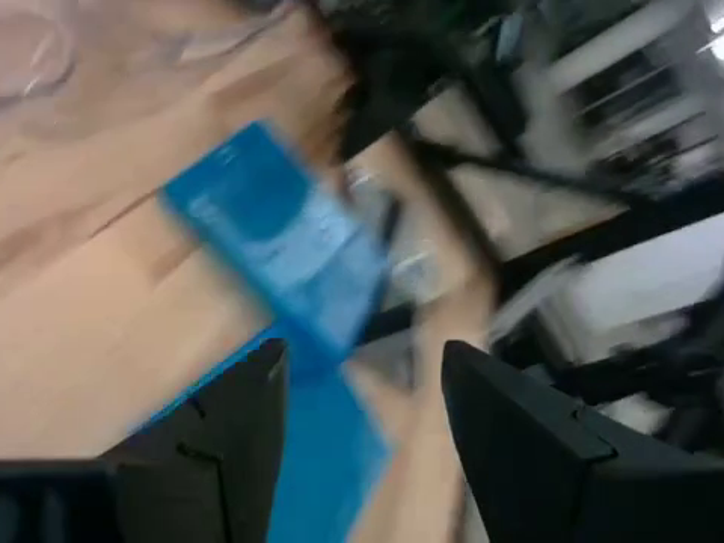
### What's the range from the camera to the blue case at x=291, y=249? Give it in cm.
38

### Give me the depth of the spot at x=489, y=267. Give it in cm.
74

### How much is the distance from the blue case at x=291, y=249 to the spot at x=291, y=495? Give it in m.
0.18

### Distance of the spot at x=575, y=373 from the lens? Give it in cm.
78

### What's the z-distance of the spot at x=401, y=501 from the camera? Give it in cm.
39

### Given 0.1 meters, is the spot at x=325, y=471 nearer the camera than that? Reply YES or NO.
NO

